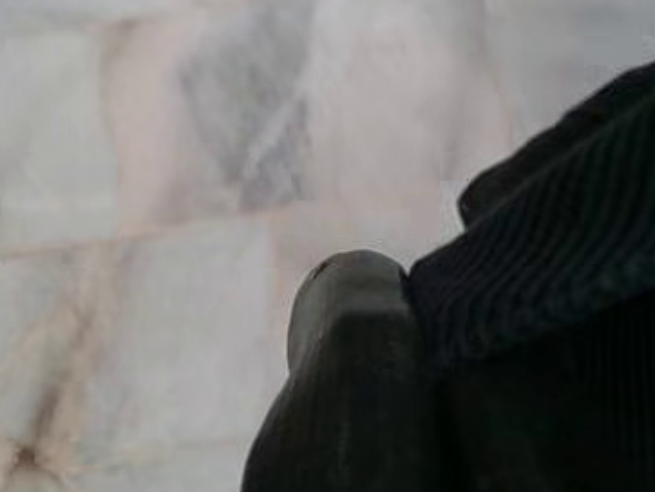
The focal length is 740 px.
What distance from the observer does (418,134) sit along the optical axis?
0.779m

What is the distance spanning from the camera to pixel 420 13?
79.6cm

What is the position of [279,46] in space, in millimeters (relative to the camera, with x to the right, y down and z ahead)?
(-51, -221, 805)

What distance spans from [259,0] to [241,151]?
173mm

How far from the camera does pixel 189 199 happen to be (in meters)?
0.796

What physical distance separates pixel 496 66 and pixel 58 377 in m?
0.578

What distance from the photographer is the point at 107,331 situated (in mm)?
790

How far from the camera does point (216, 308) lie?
77.8 centimetres

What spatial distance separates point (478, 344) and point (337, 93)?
752 millimetres

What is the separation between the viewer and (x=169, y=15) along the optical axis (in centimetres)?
82.8

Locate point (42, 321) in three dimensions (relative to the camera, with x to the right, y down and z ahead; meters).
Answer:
(-0.305, 0.081, 0.800)

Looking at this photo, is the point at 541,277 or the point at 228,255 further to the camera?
the point at 228,255

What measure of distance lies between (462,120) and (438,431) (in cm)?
74.5

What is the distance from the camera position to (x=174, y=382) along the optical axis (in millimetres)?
774

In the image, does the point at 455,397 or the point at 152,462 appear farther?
the point at 152,462

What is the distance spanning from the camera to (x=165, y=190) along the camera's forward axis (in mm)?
800

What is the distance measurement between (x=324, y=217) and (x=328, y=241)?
26mm

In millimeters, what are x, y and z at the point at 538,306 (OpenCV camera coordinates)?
(18, 5, 62)

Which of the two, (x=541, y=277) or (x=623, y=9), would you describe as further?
(x=623, y=9)

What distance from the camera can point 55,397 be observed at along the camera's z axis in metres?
0.790

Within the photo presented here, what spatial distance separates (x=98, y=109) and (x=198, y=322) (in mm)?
266
